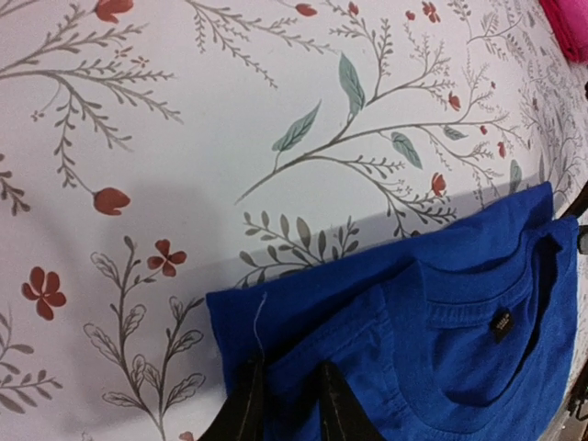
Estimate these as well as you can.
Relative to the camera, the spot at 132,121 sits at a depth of 92 mm.
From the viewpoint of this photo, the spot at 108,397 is 86 mm away.
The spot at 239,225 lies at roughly 106 mm from the camera.
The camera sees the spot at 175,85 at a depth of 97 mm.
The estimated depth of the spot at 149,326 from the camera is 93 mm.
